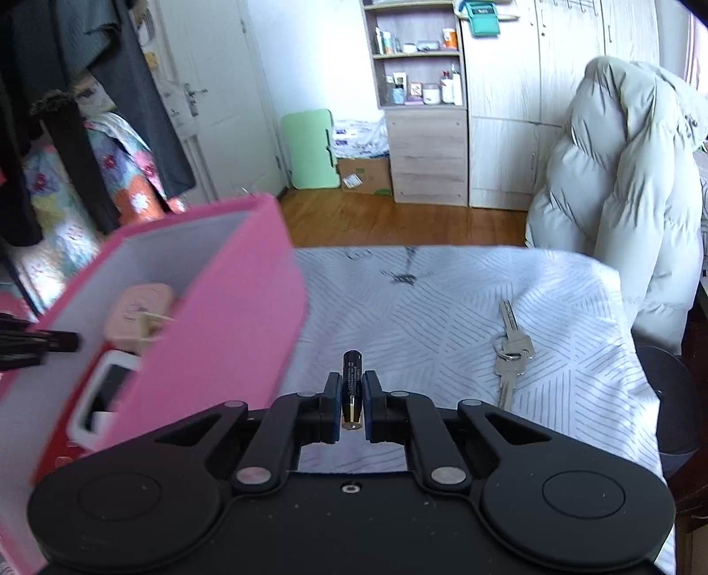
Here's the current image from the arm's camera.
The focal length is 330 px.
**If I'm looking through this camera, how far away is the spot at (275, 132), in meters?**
about 2.067 meters

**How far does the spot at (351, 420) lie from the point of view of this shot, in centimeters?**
about 11.2 centimeters

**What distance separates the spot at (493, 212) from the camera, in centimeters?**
about 171.4 centimeters

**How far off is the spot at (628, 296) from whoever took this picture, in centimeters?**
about 44.8 centimeters

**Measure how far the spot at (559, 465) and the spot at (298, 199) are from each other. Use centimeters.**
about 233.3 centimeters

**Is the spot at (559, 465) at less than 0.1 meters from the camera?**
yes

